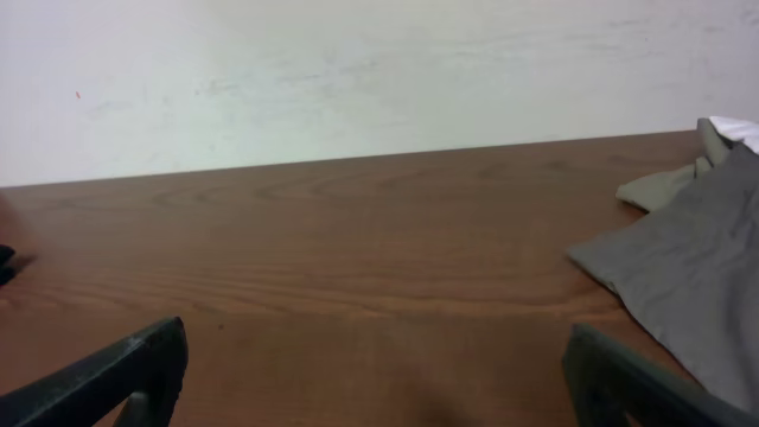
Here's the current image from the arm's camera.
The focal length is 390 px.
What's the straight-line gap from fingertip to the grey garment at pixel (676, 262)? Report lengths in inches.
It measures 12.9 inches.

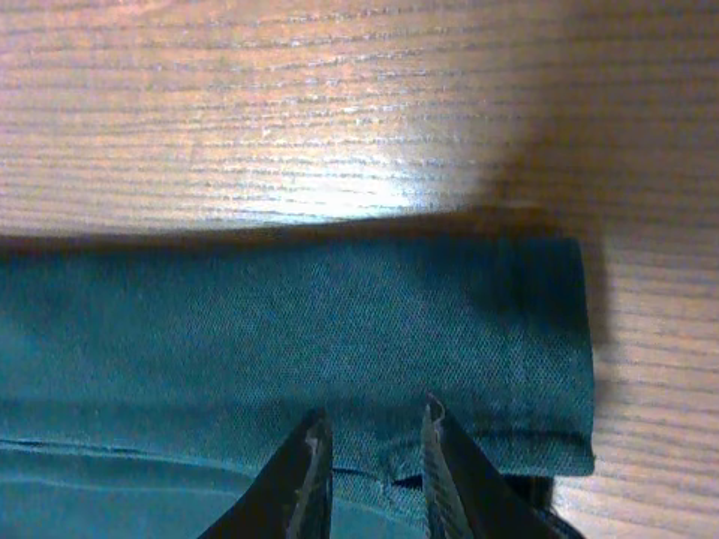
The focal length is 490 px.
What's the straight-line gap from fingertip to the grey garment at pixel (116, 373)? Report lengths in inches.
It measures 4.1 inches.

